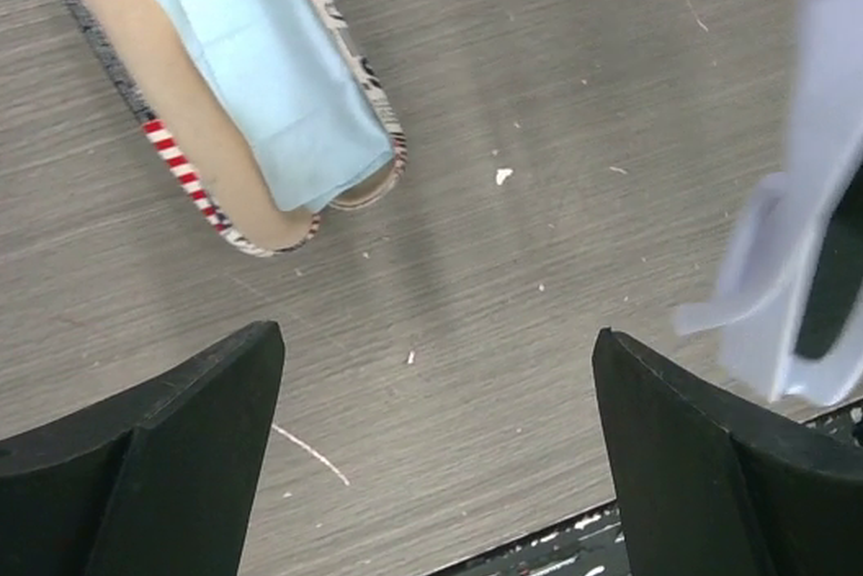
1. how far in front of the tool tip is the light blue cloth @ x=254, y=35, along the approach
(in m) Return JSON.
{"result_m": 0.186}
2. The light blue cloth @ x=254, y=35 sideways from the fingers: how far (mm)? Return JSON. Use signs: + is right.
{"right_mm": -86}
